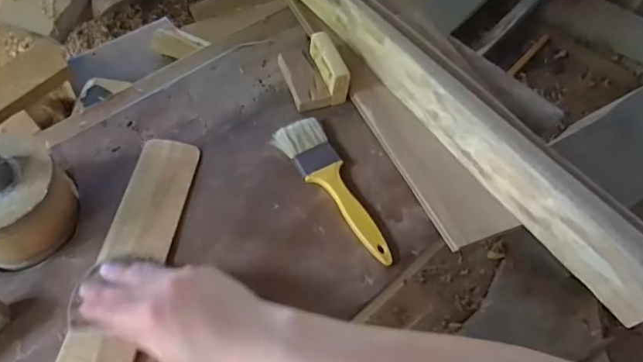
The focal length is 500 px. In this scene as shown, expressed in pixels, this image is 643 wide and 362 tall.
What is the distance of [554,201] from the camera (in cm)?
47.1

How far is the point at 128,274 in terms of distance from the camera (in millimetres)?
427

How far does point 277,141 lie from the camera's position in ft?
1.75

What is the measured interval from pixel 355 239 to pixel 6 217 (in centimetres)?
30.9

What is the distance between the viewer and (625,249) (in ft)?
1.45

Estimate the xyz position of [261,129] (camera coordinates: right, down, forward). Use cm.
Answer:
(-6.7, -5.7, 54.5)

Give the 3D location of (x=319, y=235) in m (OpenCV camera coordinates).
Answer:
(-0.003, 0.052, 0.488)

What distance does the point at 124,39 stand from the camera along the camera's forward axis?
723 mm

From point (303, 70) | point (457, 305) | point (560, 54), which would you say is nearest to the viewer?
point (303, 70)

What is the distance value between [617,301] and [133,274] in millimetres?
416

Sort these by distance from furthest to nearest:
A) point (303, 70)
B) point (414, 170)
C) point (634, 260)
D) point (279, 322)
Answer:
point (303, 70) → point (414, 170) → point (634, 260) → point (279, 322)

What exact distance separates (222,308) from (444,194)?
0.25 m

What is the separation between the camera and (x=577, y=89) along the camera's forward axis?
1659 millimetres

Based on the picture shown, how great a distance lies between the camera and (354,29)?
596 millimetres

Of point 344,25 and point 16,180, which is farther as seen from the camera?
point 344,25

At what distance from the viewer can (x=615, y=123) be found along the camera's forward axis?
1.50 meters

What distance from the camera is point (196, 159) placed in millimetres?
515

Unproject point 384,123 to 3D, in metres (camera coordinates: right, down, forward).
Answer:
(0.067, -0.063, 0.547)

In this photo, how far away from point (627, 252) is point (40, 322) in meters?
0.50

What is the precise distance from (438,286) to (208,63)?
90.2 cm

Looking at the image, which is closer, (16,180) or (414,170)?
(16,180)

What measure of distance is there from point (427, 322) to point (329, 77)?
87.1cm

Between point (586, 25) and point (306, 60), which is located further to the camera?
point (586, 25)
